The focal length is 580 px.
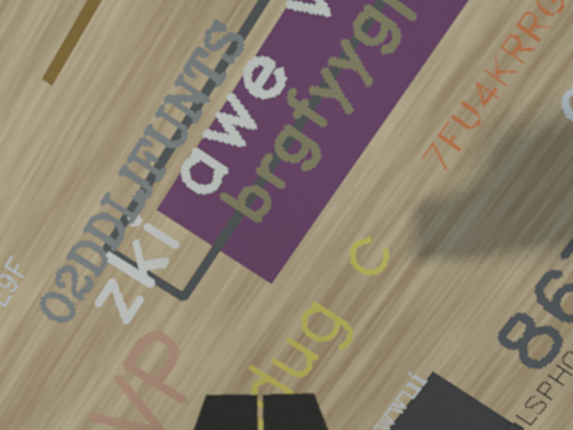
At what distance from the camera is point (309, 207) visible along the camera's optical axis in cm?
21.0

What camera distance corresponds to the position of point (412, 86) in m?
0.20

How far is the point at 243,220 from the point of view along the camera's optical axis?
21.0 centimetres

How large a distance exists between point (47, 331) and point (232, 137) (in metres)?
0.10

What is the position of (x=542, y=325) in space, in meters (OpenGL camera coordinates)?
(0.096, -0.042, -0.222)

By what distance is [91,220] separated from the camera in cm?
20.7

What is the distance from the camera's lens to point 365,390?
0.731 ft

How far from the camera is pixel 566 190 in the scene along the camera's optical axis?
214mm

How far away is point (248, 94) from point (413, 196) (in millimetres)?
70

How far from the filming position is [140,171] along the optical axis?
0.20 meters

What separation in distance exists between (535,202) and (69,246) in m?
0.17

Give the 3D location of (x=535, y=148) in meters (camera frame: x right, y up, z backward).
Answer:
(0.089, 0.024, -0.211)

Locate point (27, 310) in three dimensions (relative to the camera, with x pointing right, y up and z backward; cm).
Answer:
(-9.7, -3.6, -21.1)

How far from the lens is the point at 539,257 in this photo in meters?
0.22

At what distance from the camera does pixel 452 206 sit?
213 millimetres
